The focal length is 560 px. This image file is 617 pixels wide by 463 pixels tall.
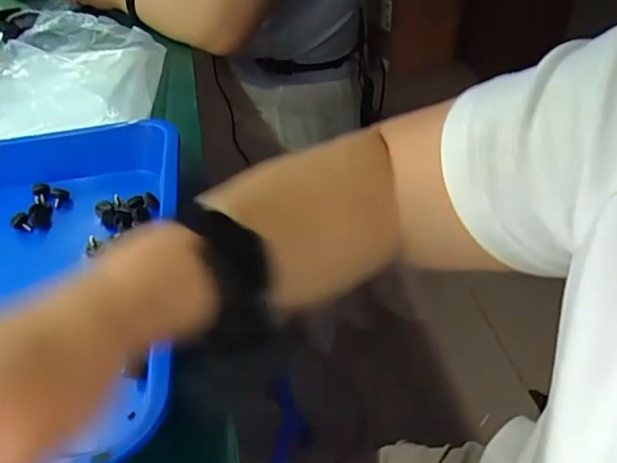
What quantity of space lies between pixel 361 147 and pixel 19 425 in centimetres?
23.1

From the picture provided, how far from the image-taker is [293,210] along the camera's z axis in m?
0.305

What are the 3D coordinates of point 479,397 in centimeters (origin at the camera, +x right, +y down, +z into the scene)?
(27.1, 26.1, 88.6)

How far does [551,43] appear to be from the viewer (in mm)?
2601

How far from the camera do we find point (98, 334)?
217 mm

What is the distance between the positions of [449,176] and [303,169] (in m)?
0.082

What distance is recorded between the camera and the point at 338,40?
970 millimetres

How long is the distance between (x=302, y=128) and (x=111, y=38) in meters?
0.370

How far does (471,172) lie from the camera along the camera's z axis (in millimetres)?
280

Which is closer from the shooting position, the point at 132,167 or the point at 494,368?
the point at 132,167

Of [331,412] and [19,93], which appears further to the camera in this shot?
[331,412]

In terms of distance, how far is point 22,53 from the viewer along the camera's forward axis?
737 millimetres

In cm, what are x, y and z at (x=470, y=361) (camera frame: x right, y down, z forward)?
(24.9, 20.0, 86.3)

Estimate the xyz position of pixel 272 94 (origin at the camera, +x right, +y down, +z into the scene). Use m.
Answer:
(-0.062, -0.238, 0.969)

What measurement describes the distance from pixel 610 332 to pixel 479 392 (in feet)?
2.353

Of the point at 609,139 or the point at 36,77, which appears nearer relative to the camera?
the point at 609,139

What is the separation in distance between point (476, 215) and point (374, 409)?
66.9 cm

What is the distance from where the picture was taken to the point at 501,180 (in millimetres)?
263

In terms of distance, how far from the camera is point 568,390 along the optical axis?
230 mm

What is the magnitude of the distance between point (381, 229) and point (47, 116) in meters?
0.474

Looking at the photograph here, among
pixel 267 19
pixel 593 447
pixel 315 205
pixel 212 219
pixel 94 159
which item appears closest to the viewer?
pixel 593 447

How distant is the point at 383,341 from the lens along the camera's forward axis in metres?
0.849

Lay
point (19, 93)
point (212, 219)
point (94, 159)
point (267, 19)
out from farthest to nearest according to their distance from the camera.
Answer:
1. point (267, 19)
2. point (19, 93)
3. point (94, 159)
4. point (212, 219)
